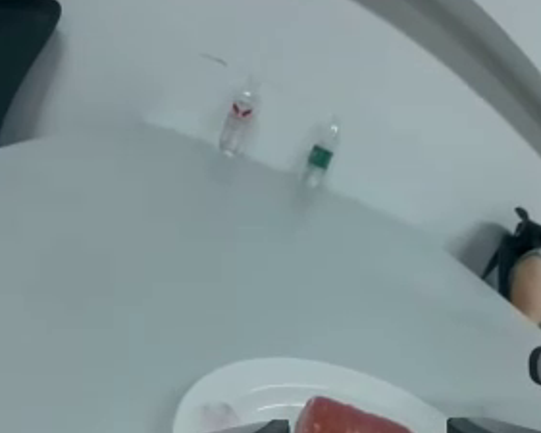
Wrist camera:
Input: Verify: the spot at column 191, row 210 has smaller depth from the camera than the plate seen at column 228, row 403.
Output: No
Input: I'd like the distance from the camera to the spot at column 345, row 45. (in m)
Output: I'd say 0.827 m.
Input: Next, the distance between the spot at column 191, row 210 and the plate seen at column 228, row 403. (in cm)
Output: The distance is about 27.3 cm.
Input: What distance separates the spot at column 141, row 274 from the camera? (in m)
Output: The depth is 0.215 m.
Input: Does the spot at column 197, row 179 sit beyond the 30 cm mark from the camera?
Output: Yes
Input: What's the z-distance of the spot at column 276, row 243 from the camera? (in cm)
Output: 36.1 cm or so.
